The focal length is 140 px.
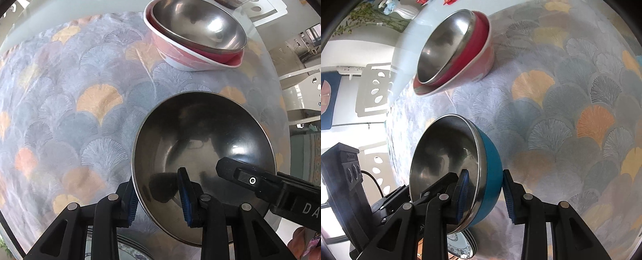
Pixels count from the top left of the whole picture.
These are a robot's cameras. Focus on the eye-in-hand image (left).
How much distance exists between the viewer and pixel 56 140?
5.00 inches

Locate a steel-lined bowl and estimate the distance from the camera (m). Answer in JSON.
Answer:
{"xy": [203, 148], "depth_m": 0.156}

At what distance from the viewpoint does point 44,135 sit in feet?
0.404

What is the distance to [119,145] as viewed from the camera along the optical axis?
14.3 cm

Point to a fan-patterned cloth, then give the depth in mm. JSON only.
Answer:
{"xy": [71, 112], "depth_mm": 134}

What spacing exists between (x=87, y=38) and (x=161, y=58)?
112 millimetres

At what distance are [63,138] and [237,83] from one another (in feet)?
0.832

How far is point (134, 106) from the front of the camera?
150mm

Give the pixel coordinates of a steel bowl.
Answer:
(199, 25)

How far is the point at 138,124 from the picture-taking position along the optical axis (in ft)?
0.491

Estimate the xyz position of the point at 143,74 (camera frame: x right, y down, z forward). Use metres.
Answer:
(-0.020, -0.067, 0.156)

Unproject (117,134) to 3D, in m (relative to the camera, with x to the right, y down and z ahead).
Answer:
(-0.046, 0.004, 0.144)

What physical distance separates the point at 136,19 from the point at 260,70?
24.6 cm

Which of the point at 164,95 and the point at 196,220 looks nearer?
the point at 196,220

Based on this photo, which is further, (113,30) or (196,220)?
(113,30)

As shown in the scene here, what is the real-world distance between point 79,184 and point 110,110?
0.302 feet

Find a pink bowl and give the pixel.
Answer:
(179, 58)

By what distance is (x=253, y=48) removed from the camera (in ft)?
0.697

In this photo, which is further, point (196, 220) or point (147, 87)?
point (147, 87)

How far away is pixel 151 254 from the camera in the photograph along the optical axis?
134 mm

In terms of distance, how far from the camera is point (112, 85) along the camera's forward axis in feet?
0.482
